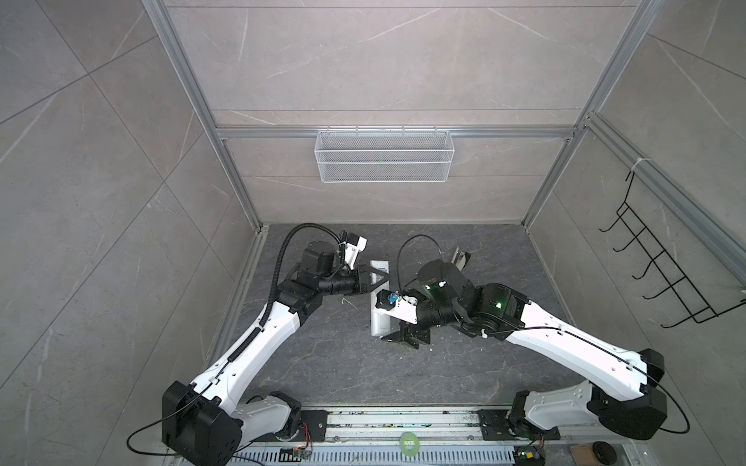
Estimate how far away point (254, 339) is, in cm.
46.5
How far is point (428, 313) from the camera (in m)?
0.54
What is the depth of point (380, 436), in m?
0.74
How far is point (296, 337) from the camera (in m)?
0.91
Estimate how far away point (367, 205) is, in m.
1.20
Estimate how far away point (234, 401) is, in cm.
42.6
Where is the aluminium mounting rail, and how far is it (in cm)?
(342, 426), 76.3 cm
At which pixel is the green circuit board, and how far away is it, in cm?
(528, 455), 71.5 cm
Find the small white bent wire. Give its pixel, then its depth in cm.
(343, 298), 99.9 cm
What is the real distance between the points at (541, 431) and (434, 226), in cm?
78.7
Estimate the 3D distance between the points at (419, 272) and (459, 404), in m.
0.50
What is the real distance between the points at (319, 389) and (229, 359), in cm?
44.6
